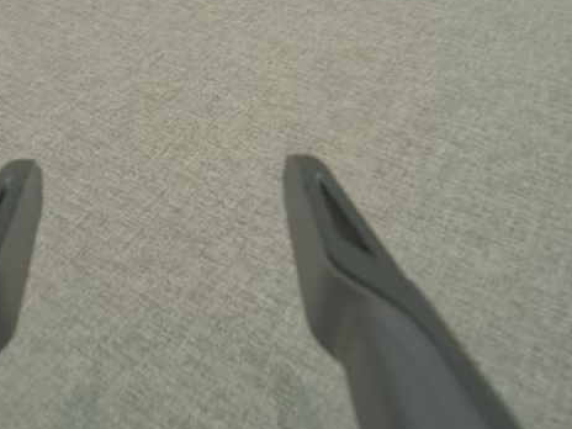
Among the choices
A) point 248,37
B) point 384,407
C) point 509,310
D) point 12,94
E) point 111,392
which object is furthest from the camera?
point 248,37

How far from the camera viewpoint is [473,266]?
0.174m

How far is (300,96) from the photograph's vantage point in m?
0.216

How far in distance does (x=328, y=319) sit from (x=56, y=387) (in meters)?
0.085

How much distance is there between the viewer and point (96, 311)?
15.8cm

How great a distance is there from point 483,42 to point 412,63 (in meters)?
0.032

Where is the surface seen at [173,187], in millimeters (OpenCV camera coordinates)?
(-34, -8, 186)

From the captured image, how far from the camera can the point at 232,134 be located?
0.202 metres

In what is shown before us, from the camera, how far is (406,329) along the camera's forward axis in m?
0.082

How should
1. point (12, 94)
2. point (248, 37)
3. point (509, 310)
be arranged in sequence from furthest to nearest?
1. point (248, 37)
2. point (12, 94)
3. point (509, 310)

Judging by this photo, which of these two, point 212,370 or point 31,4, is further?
point 31,4

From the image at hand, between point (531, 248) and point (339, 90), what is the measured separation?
0.257ft

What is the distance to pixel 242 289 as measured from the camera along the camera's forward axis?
16.5cm

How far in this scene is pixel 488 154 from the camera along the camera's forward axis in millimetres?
201

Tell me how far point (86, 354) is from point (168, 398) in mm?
23

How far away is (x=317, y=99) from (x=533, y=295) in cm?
8.9

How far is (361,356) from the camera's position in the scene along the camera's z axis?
0.085 metres

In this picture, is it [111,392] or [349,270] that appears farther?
[111,392]

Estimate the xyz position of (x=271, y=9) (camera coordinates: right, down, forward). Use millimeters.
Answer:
(-5, -87, 257)

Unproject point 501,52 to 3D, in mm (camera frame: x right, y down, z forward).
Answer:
(78, -60, 240)

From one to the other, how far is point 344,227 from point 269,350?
0.065m

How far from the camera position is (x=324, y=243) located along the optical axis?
0.092 m
